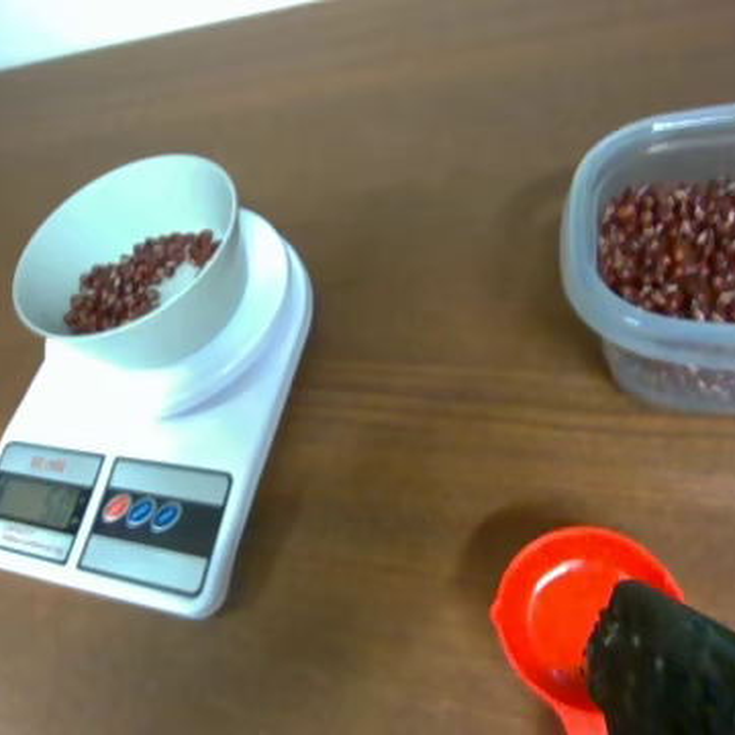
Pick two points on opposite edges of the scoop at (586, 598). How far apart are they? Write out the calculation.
Actual span ≈ 5.8 cm
Endpoints: (533, 691), (621, 537)
Span in the image = √((621 - 533)² + (691 - 537)²) = 177 px
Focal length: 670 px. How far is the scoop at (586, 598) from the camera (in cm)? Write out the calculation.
Distance = focal length · actual span / span in the image = 670 · 5.8 / 177 = 22.0 cm
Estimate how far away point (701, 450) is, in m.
0.26
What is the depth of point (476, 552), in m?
0.27
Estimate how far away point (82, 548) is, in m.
0.31
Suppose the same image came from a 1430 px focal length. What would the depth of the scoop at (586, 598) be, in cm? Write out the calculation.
Distance = focal length · actual span / span in the image = 1430 · 5.8 / 177 = 46.9 cm
